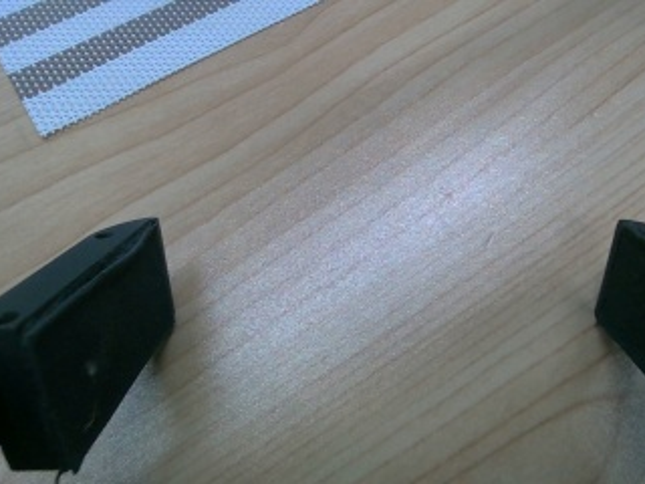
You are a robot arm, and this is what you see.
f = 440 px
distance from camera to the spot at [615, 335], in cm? 8.5 centimeters
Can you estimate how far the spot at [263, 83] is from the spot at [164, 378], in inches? 3.2 inches
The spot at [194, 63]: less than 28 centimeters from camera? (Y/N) Y
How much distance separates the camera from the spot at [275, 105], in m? 0.123 meters
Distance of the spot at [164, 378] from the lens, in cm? 9.9 centimeters
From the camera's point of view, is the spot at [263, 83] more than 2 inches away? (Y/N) Y
